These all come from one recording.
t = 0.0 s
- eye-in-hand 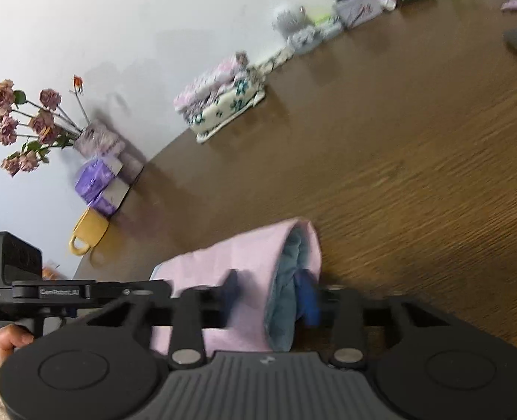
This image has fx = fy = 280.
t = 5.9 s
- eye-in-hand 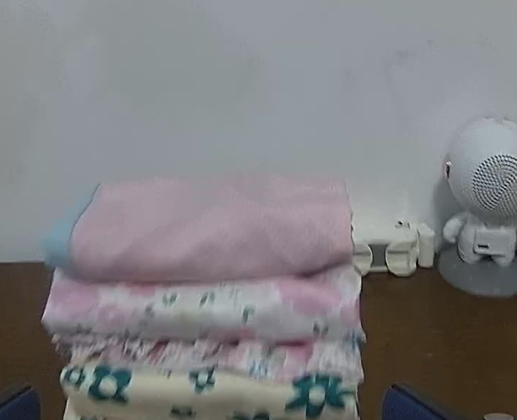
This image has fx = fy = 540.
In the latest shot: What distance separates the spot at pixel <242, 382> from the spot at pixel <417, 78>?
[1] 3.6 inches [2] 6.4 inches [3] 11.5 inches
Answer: [3]
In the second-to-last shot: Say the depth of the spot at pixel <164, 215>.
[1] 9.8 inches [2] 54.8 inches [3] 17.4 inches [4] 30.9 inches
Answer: [3]
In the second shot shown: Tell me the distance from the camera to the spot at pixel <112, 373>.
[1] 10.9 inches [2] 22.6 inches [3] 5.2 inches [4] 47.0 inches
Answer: [1]
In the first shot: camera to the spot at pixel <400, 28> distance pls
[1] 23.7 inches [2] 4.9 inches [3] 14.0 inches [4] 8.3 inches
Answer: [3]
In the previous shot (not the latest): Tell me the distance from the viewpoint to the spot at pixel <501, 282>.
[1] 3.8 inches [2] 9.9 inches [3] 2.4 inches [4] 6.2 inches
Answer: [1]
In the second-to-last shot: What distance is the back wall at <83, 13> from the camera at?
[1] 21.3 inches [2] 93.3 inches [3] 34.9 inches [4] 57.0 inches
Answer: [1]
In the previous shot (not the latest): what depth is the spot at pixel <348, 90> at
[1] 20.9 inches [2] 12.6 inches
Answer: [2]
